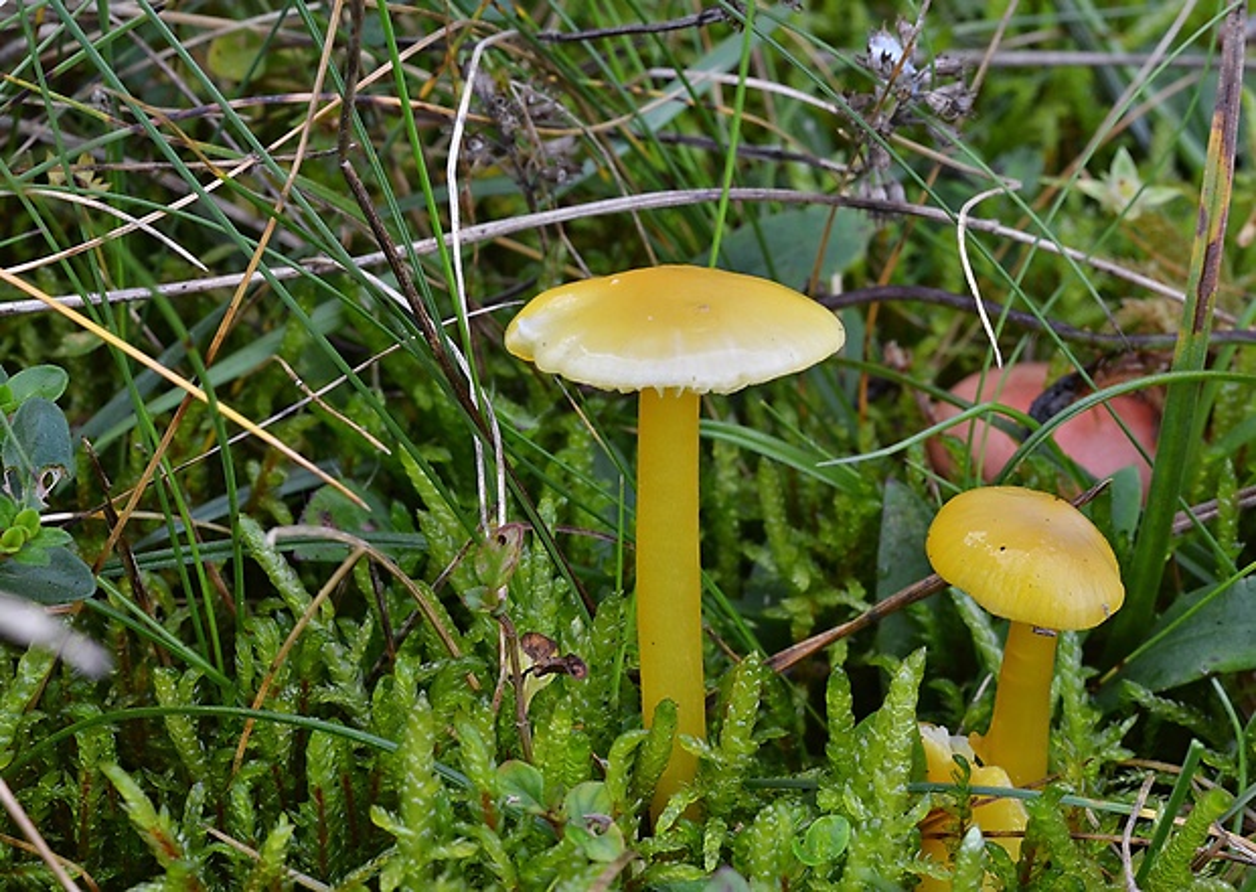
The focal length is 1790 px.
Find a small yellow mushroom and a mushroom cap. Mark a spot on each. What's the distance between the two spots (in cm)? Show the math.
Small yellow mushroom: pixel (1030, 595), depth: about 19.0 cm
Mushroom cap: pixel (673, 331), depth: about 17.4 cm
Gap in the image plane: about 4.7 cm
Depth gap = 19.0 - 17.4 = 1.6 cm
Straight-line distance = sqrt(gap in the image plane^2 + depth gap^2) = sqrt(4.7^2 + 1.6^2) = 5.0 cm
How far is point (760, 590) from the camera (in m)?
0.251
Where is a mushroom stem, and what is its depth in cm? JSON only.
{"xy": [669, 572], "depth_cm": 19.4}
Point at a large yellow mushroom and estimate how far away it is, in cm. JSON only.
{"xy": [669, 380], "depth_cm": 17.1}
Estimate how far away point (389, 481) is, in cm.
25.6
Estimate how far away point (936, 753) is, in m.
0.211
